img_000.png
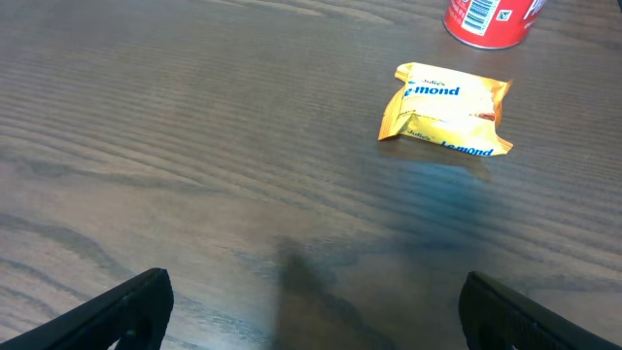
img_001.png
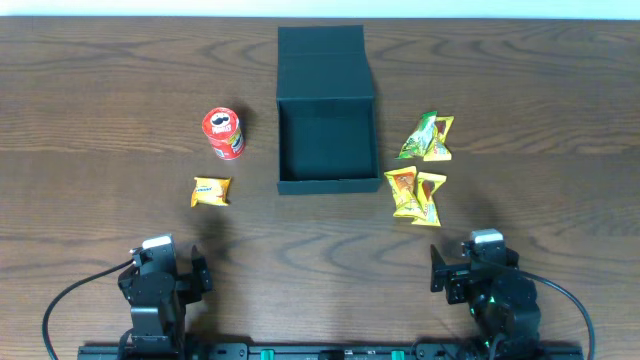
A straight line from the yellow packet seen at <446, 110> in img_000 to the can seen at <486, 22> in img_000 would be 92 mm long.
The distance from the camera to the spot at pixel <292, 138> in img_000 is 219 mm.
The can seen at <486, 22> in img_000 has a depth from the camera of 226 mm.
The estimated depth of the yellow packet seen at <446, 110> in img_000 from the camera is 190 mm.
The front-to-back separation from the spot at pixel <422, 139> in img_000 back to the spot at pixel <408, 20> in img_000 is 57 mm.
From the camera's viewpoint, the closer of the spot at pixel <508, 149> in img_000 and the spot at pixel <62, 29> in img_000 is the spot at pixel <508, 149> in img_000.
